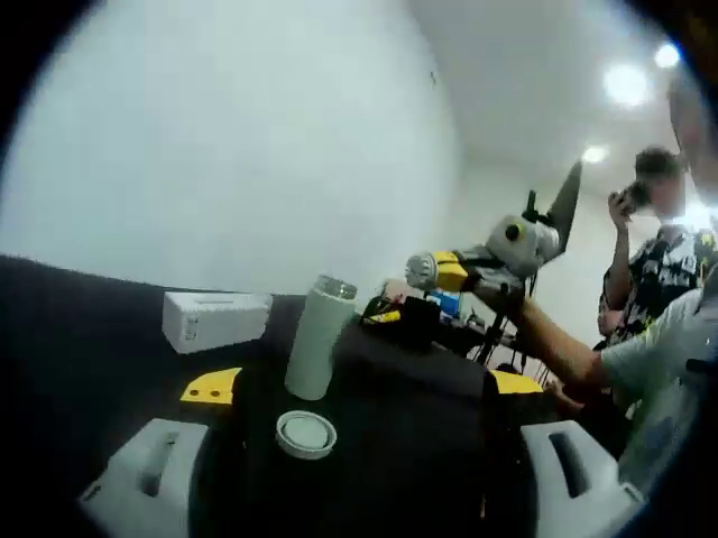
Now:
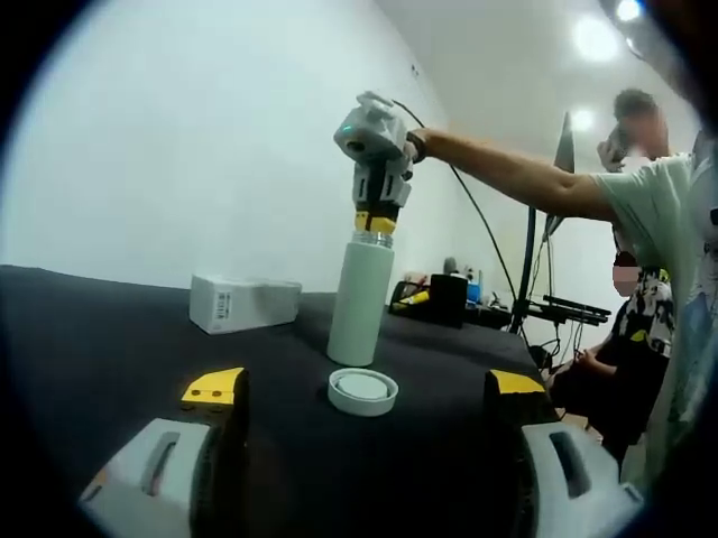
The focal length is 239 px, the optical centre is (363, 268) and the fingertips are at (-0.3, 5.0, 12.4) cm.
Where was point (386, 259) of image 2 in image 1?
[344, 310]
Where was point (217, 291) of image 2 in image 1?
[185, 317]
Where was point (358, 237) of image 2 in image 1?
[320, 286]
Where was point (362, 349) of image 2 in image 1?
[315, 386]
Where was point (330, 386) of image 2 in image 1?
[277, 429]
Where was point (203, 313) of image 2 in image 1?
[173, 334]
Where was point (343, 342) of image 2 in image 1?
[299, 377]
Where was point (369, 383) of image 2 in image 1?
[312, 430]
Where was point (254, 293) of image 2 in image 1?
[221, 317]
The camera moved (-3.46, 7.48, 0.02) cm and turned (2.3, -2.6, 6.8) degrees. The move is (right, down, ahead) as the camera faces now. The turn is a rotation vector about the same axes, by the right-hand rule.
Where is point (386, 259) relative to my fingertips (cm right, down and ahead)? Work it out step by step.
In image 1: (344, 310)
Lens distortion: small
Corrected for the turn = (344, 310) rotated by (-2.3, 2.6, -6.8) degrees = (360, 321)
Disparity in y = 321 - 259 = 62 px
Pixels from centre = 321 - 268 = 53 px
Depth = (focal length * move down - pixels from centre * move ahead) / disparity = (239 * 7.48 - 53 * 0.02) / 62 = (1787.72 - 1.06) / 62 = 1786.66 / 62 = 28.8 cm
Right of the camera = (x - centre x) * depth / focal length = (386 - 363) * 28.8 / 239 = 2.8 cm
Down from the camera = (y - centre y) * depth / focal length = (259 - 268) * 28.8 / 239 = -1.1 cm
From the fingertips = (right, down, depth) - fingertips = (2.8, -1.1, 28.8) - (-0.3, 5.0, 12.4) = (3.1, -6.1, 16.4) cm
Between the fingers? no
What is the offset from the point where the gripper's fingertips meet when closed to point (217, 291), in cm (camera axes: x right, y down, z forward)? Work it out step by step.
In image 1: (185, 317)
Lens distortion: too large to triangulate
Depth: about 25.5 cm
Right of the camera: about -18.2 cm
Down from the camera: about 2.9 cm
From the fingertips = (right, down, depth) - fingertips = (-18.2, 2.9, 25.5) - (-0.3, 5.0, 12.4) = (-17.9, -2.1, 13.1) cm
Between the fingers? no
